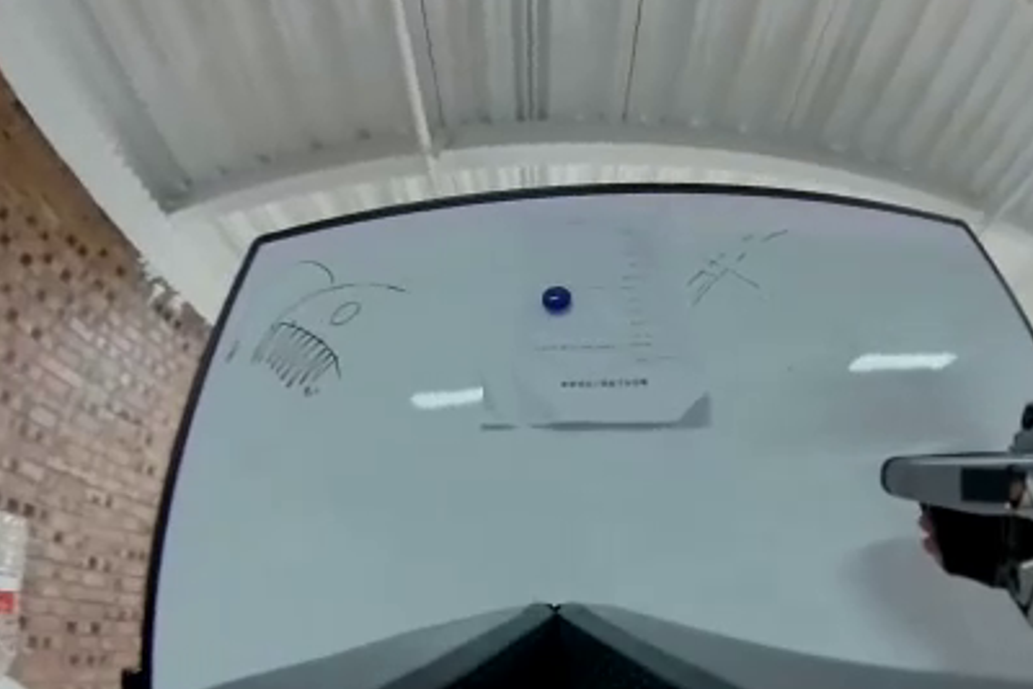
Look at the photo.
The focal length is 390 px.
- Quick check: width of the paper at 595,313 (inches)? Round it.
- 7 in
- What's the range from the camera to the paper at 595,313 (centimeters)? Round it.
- 38 cm
